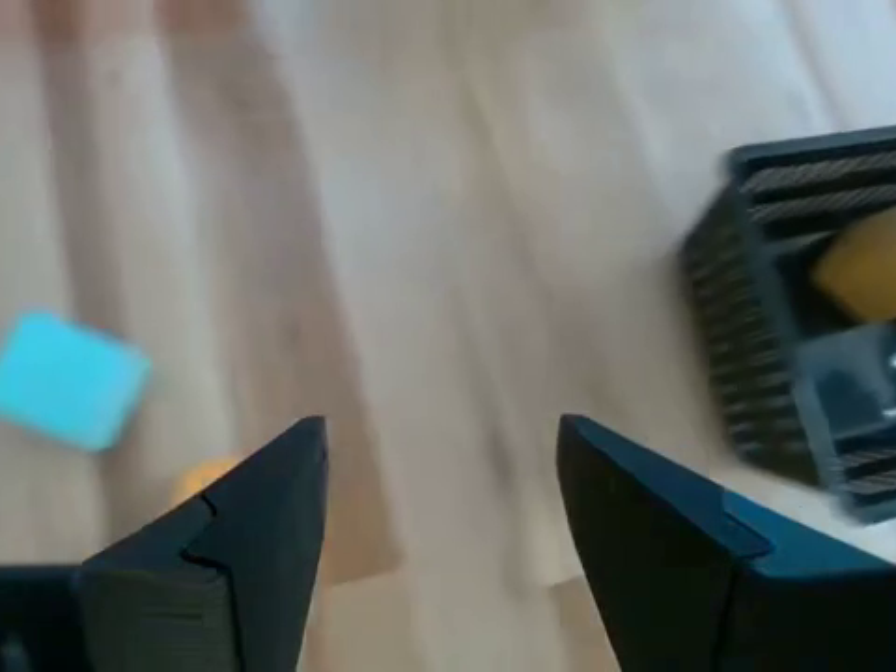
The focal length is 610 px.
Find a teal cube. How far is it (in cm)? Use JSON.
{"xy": [60, 379], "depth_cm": 16.8}
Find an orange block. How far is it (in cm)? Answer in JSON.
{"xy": [895, 264], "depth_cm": 21.1}
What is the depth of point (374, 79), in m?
0.231
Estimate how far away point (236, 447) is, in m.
0.195
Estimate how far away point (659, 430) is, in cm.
21.8
